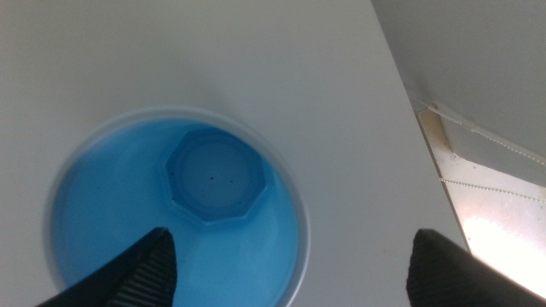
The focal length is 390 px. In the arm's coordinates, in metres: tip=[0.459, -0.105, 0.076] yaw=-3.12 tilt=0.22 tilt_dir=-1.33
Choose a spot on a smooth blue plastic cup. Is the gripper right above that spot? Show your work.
Smooth blue plastic cup: pixel (175, 170)
Spot straight below the gripper: (293, 197)
Gap right in the image ≈ -0.058 m
Gap up in the image ≈ 0.012 m
Image right, in the arm's axes = (cos(yaw), sin(yaw)) = (cos(-3.12), sin(-3.12)) = (-1.000, -0.022)
Image up, in the arm's axes = (-sin(yaw), cos(yaw)) = (0.022, -1.000)
Move = gap right · image right + gap up · image up = -0.058 · (-1.000, -0.022) + 0.012 · (0.022, -1.000) = (0.058, -0.011) m
Goal = tip + move = (0.459, -0.105) + (0.058, -0.011) = (0.517, -0.116) m
Length of the move = √(0.058² + (-0.011)²) = 0.059 m
Lined up (within 0.02 m)? 0.059 ≥ 0.02, so no
